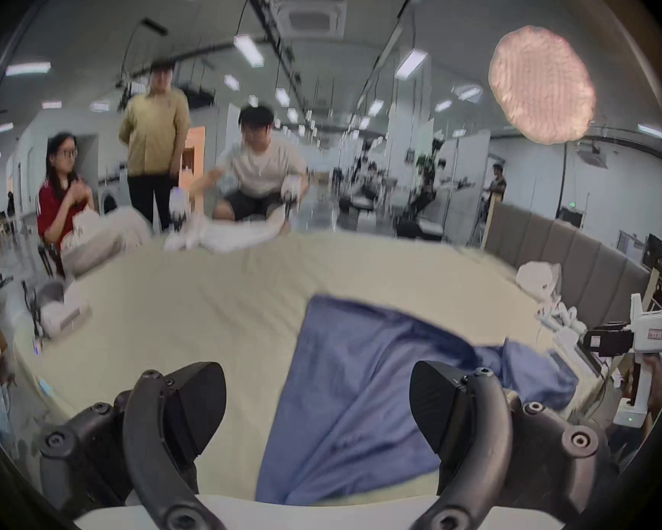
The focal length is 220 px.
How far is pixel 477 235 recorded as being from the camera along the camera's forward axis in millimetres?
2924

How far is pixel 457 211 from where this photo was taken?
3.052m

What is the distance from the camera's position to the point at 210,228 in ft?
3.284

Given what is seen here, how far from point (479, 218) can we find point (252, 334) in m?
3.483

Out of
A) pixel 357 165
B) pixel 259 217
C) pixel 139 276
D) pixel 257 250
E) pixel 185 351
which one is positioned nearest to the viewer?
pixel 185 351

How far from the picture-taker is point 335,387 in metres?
0.312

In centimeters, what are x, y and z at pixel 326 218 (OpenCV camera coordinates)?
(-6.9, -83.5, 386.5)

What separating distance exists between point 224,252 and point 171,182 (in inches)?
47.24

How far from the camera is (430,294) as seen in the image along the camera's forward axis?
0.639 metres

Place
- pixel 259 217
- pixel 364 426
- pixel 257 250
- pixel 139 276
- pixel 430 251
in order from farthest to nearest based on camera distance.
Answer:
pixel 259 217, pixel 430 251, pixel 257 250, pixel 139 276, pixel 364 426

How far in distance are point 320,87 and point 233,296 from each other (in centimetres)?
769.1

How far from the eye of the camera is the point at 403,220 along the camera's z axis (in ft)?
9.299

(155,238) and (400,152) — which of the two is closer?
(155,238)

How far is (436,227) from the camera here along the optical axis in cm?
277.1

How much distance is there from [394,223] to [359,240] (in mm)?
2095

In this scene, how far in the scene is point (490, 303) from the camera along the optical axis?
61.7cm

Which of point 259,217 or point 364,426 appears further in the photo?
point 259,217

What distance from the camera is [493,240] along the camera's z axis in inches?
45.68

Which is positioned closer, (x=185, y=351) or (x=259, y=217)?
(x=185, y=351)

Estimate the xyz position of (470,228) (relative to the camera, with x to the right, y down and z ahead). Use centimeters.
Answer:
(201.2, -51.3, 269.7)

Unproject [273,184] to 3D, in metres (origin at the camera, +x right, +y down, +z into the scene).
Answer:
(-0.380, -0.543, 1.359)

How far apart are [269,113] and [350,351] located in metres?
1.244

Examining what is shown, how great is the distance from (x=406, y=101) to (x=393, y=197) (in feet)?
10.822
